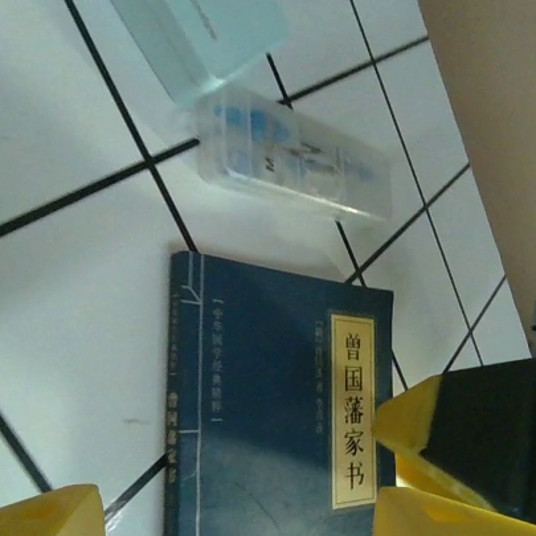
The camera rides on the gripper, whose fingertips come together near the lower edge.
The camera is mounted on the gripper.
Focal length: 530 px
What distance is the pale blue box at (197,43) from the robot's fingertips? Round it. Reply in plain English. Estimated at 18cm.
